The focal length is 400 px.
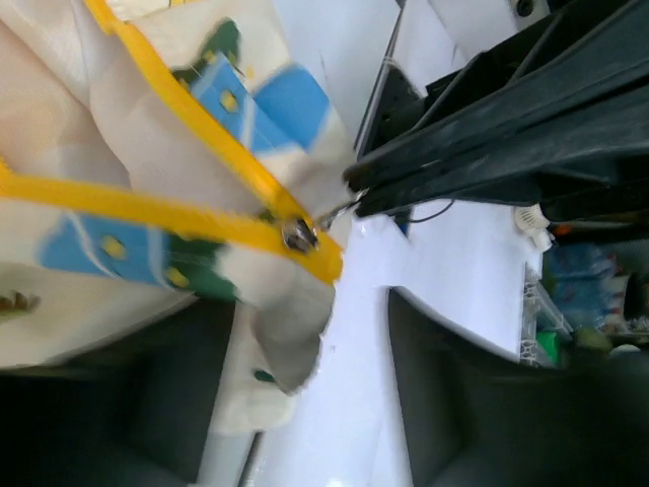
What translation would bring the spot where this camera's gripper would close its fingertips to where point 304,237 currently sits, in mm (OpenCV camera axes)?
(1, -19, -51)

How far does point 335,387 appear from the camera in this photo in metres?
0.366

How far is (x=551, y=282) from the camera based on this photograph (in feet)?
13.041

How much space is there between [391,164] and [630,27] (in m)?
0.049

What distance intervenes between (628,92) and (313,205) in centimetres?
6.7

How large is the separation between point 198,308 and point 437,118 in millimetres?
84

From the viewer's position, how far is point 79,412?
5.5 centimetres

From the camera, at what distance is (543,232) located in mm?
797

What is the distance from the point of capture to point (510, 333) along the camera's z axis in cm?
69.3

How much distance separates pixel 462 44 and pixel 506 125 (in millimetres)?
701

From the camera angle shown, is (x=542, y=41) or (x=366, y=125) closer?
(x=542, y=41)

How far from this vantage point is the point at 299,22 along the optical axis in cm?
40.8

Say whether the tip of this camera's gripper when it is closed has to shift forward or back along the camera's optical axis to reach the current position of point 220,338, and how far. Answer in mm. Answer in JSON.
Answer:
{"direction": "back", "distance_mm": 22}

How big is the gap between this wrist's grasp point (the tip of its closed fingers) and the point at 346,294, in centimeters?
24.7

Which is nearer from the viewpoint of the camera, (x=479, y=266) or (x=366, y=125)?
(x=366, y=125)

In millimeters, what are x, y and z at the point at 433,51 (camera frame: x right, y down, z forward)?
(168, -302, 610)

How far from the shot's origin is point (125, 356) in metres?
0.078

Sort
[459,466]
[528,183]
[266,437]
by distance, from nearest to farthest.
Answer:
1. [459,466]
2. [528,183]
3. [266,437]

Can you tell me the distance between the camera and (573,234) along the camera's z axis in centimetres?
404.2

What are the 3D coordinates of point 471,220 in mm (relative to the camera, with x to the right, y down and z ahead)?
(236, -43, 640)

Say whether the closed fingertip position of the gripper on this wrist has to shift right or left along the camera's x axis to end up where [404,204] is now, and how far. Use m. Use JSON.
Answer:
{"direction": "right", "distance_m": 0.023}

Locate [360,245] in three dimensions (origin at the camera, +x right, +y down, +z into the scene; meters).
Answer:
(0.038, -0.002, 0.420)

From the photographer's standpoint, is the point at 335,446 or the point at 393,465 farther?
the point at 393,465

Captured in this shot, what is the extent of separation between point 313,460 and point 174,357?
11.55 inches

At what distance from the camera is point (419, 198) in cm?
8.2

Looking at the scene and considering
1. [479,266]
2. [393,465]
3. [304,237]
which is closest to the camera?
[304,237]

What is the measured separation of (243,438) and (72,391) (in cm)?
27.1
